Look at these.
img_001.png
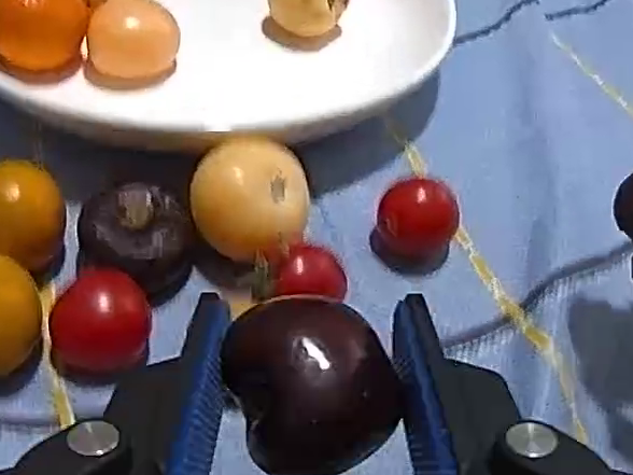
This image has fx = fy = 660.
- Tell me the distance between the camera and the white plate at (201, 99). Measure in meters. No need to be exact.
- 0.28 m
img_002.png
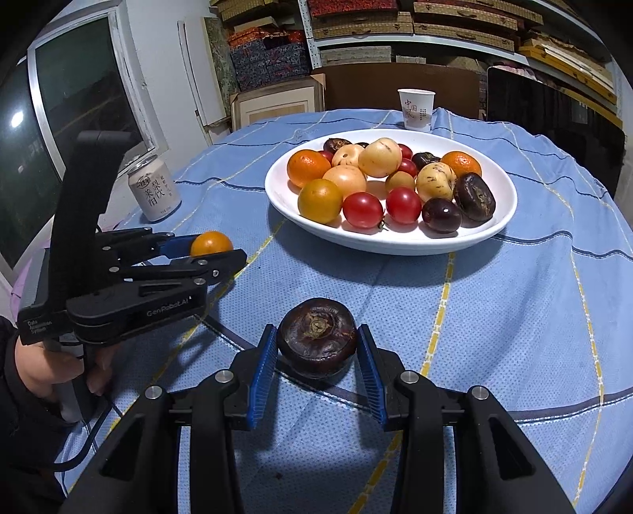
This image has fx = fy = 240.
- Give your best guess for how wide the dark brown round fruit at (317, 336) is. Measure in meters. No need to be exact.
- 0.04 m
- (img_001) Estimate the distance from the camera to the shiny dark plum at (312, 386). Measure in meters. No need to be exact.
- 0.10 m
